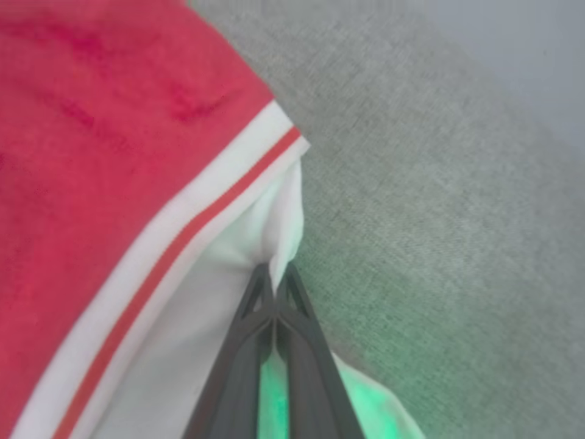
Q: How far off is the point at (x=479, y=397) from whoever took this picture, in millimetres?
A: 130 millimetres
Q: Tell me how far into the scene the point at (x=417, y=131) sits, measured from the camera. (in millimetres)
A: 141 millimetres
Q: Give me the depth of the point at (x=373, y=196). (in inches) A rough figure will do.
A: 5 inches
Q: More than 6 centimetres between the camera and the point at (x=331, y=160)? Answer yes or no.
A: Yes
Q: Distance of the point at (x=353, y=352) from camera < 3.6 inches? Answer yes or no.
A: No
